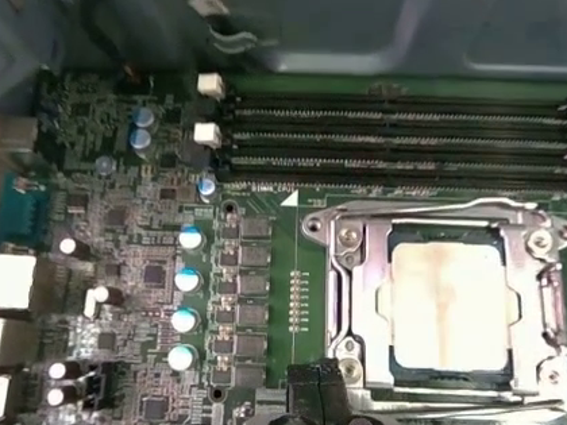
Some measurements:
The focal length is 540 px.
**From the camera, how far is the cpu cover at x=359, y=294? A rough figure will do.**
19cm

**How far does the camera sit from the spot at x=186, y=277? A rough figure will do.**
19cm

**I'd like the distance from the camera to the spot at x=359, y=108. A rough figure will do.**
21cm

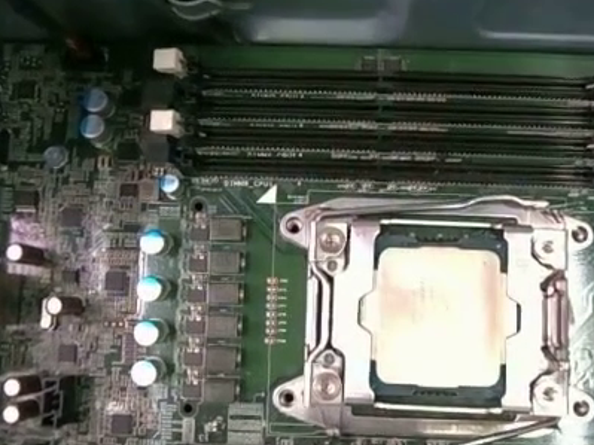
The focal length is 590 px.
**From the camera, how far is the spot at x=561, y=244? A rough figure will do.**
19cm

**How far does the camera sit from the silvery cpu cover at x=335, y=316? A rough figure will do.**
19cm

**I'd like the distance from the camera to the spot at x=407, y=226. A rough figure will do.**
19cm

